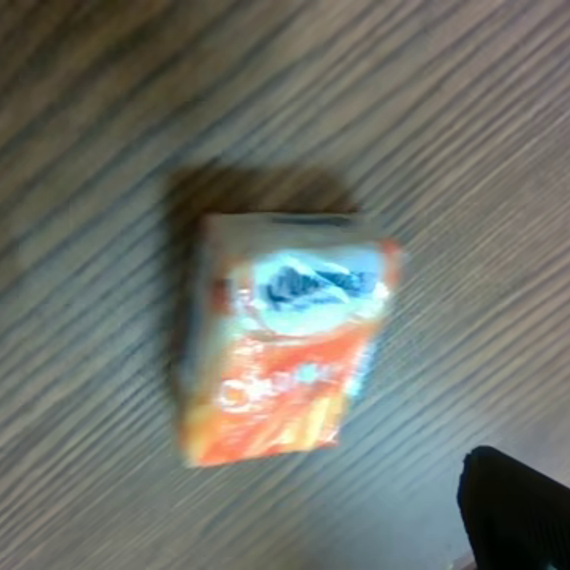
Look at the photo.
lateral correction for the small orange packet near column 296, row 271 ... Right
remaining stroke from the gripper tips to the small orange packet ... 4 centimetres
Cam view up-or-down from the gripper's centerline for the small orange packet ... Up
